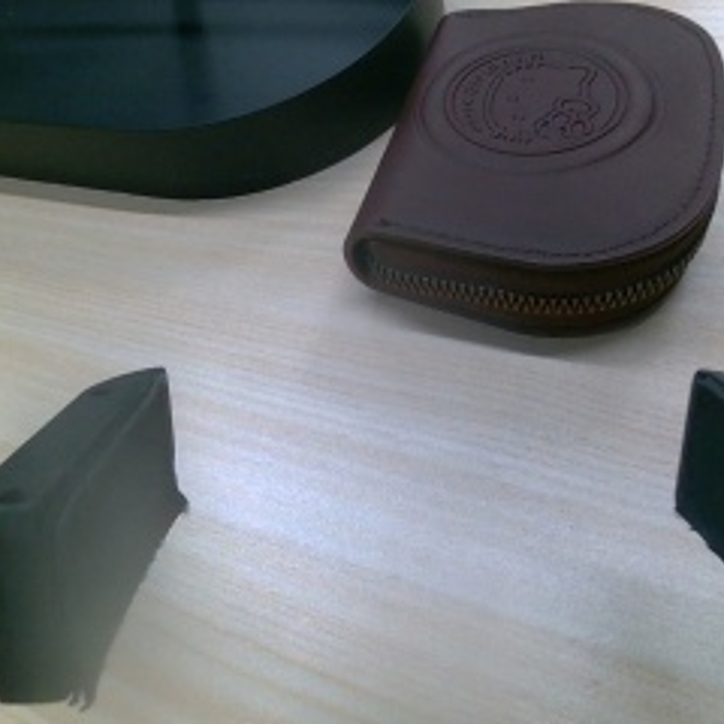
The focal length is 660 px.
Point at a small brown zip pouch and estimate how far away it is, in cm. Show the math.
Position in the image: (550, 158)
Opposite edges: (401, 117), (712, 204)
Apparent size = √((712 - 401)² + (204 - 117)²) = 323 px
True size ≈ 8.4 cm
Depth = focal length × true size / apparent size = 660 × 8.4 / 323 = 17.2 cm
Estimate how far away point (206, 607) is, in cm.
14.6
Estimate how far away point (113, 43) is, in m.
0.283
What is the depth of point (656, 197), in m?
0.150
